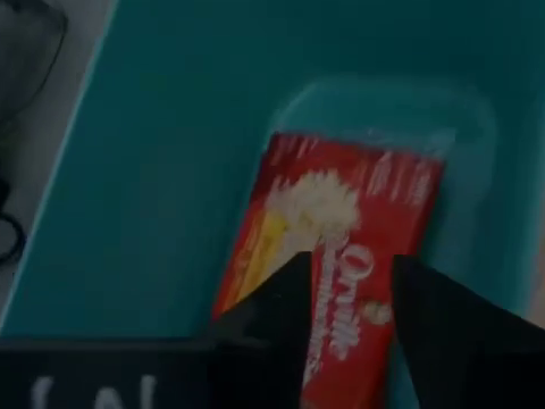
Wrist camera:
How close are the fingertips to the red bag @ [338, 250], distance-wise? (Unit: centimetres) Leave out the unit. 7.8
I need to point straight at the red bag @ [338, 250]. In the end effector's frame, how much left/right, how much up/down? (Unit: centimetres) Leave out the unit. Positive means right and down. (-0.3, 2.9)
